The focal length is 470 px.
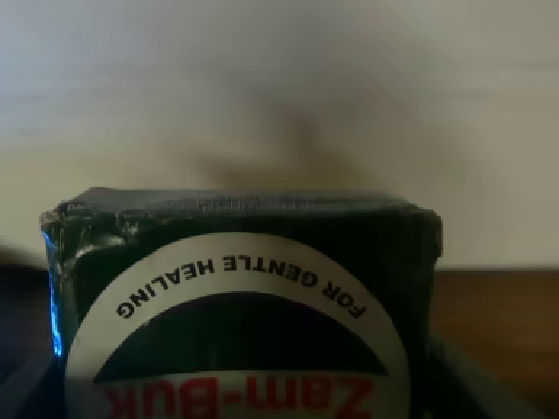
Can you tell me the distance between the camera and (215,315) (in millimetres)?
68

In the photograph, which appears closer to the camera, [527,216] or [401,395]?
[401,395]

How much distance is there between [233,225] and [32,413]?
39 millimetres

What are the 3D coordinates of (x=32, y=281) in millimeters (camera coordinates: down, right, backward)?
(39, -133, -242)

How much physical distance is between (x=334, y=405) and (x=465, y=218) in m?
0.183

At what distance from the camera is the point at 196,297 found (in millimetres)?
68

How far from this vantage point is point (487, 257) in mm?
266

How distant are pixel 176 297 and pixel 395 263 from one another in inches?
1.29

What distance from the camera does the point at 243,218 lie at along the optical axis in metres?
0.068

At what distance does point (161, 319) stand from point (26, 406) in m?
0.022

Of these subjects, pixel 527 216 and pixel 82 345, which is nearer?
pixel 82 345

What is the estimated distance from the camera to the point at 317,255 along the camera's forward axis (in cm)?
7.0

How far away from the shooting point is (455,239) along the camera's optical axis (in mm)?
248

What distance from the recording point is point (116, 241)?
0.067 meters

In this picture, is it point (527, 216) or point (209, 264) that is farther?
point (527, 216)

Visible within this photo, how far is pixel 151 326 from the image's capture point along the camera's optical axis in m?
0.068

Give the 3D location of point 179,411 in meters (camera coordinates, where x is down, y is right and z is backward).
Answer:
(0.029, -0.015, -0.067)

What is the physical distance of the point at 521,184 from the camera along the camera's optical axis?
22.4 cm

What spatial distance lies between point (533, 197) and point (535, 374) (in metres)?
0.096

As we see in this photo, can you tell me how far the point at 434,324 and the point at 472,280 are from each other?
0.038 m

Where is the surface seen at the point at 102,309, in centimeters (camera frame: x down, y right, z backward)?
(1.5, -2.6, -6.7)
